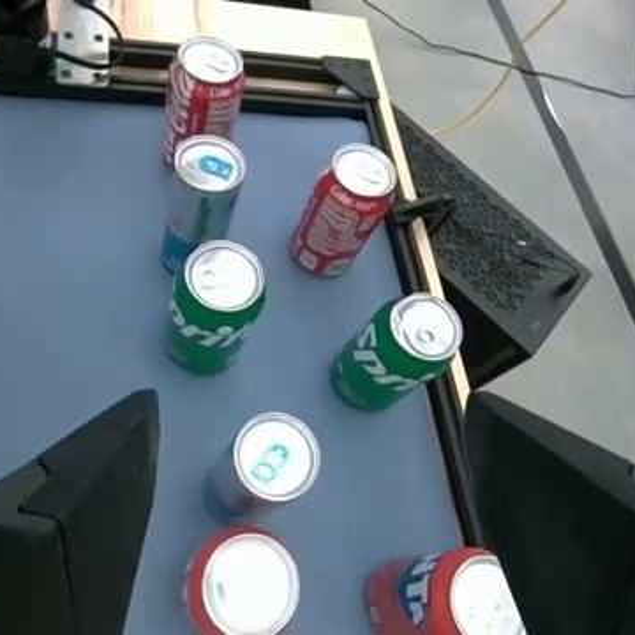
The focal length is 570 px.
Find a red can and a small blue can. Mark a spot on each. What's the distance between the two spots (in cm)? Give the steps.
Red can: pixel (249, 582), depth ≈ 30.2 cm
Small blue can: pixel (270, 463), depth ≈ 32.6 cm
Gap across the image ≈ 5.9 cm
Depth gap = 32.6 - 30.2 = 2.4 cm
Straight-line distance = √(gap across the image² + depth gap²) = √(5.9² + 2.4²) = 6.4 cm
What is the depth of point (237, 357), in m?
0.487
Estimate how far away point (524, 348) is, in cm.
91.0
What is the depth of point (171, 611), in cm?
39.9
